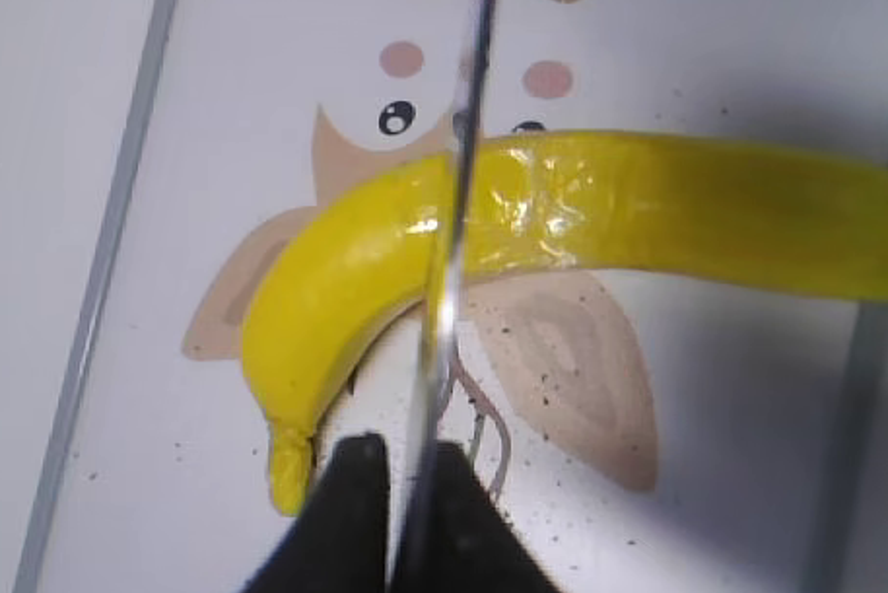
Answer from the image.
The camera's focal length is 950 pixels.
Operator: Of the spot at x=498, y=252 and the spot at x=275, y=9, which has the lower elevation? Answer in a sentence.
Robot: Of the spot at x=498, y=252 and the spot at x=275, y=9, the spot at x=275, y=9 is lower.
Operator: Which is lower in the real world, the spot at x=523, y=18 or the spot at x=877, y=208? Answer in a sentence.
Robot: Of the spot at x=523, y=18 and the spot at x=877, y=208, the spot at x=523, y=18 is lower.
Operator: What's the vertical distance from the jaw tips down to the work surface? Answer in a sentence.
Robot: The tool tip's height over the work surface is 13.9cm.
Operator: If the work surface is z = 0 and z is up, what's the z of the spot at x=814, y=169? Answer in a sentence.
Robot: The spot at x=814, y=169 is 3.2cm above the work surface.
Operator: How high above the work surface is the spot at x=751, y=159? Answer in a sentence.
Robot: The spot at x=751, y=159 is 3.3cm above the work surface.
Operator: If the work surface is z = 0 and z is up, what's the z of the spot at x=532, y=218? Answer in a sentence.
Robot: Relative to the work surface, the height of the spot at x=532, y=218 is 3.2cm.
